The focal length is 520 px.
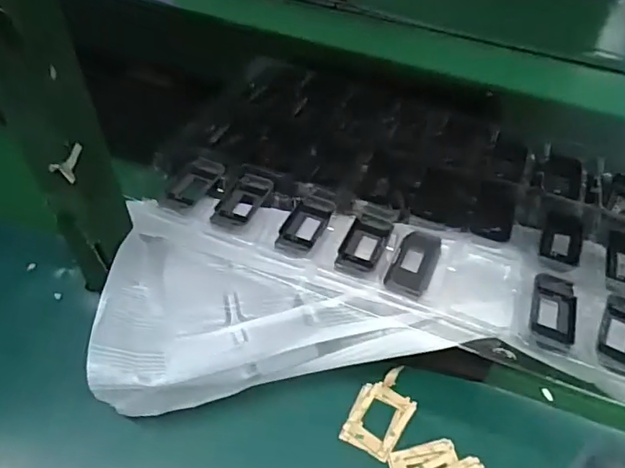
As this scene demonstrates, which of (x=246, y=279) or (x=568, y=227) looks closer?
(x=246, y=279)

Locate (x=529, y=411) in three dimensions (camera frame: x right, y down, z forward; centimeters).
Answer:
(17.9, 14.6, 42.2)

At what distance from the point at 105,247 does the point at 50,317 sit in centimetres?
11.3

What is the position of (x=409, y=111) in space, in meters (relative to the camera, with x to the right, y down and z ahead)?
(0.117, -0.147, 0.622)

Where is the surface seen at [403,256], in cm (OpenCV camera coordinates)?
(8.3, 2.1, 47.2)

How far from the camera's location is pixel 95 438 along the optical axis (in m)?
0.42

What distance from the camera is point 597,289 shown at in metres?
0.46

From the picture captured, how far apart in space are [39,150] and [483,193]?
1.303 ft

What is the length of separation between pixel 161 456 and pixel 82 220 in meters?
0.20

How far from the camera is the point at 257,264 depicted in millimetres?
463

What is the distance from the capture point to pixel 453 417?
1.406 ft

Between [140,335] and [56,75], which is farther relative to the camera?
[140,335]

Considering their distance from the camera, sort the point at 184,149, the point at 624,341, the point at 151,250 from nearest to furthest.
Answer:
the point at 624,341 → the point at 151,250 → the point at 184,149

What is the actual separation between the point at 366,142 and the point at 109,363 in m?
0.34

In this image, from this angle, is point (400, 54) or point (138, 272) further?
point (400, 54)

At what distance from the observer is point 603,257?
1.581 feet

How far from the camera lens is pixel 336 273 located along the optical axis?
0.46 metres

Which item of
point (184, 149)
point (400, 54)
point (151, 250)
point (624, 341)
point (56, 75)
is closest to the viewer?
point (56, 75)

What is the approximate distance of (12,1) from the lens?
299 millimetres

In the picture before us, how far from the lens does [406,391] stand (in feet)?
1.46

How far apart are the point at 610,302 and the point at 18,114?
0.48 metres

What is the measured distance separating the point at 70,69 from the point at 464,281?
35.2cm

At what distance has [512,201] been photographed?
1.716ft
